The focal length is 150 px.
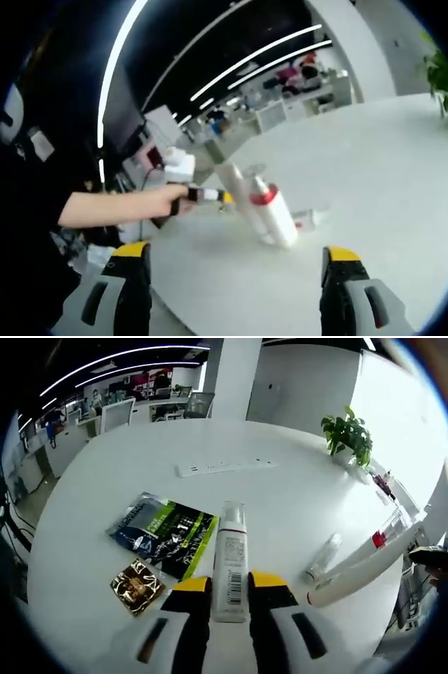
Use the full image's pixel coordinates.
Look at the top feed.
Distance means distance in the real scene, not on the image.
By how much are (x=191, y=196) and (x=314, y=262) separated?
0.897 feet

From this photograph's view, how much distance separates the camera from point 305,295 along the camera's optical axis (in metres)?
0.142

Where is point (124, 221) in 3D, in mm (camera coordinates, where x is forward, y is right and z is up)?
(262, -210, -108)

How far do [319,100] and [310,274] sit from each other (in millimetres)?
2626

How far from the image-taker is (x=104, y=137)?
134.46 inches

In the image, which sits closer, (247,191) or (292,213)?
(247,191)

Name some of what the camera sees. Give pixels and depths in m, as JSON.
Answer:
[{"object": "red collar", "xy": [265, 197], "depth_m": 0.212}]

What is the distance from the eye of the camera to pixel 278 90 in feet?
12.857

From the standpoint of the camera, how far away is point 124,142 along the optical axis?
2.588ft

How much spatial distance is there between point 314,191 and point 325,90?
2476 mm

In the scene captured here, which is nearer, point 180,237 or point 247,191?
point 247,191

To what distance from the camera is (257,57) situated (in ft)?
11.795

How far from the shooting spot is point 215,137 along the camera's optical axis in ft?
10.695

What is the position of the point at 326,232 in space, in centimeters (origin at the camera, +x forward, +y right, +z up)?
(21.8, 18.4, -11.5)

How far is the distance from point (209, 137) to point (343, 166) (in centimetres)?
326.2

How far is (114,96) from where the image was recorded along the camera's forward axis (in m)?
0.679

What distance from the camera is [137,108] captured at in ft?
1.950

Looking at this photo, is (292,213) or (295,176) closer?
(292,213)
